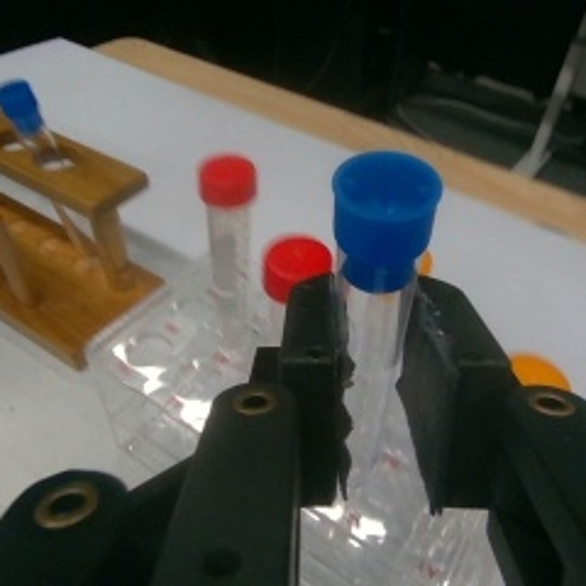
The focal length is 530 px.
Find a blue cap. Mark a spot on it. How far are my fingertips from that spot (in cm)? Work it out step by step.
Where the fingertips would meet: at (360, 323), depth ≈ 11.2 cm
Blue cap: at (387, 181), depth ≈ 6.5 cm
Ahead = object depth − fingertip depth = 6.5 − 11.2 = -4.7 cm
Right of the fingertips ≈ 0.0 cm
Down from the fingertips ≈ -2.0 cm
Distance = √(ahead² + right² + down²) = √((-4.7)² + 0.0² + (-2.0)²) = 5.1 cm
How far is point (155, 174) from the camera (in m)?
0.408
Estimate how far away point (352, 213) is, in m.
0.062
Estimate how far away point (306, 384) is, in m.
0.076
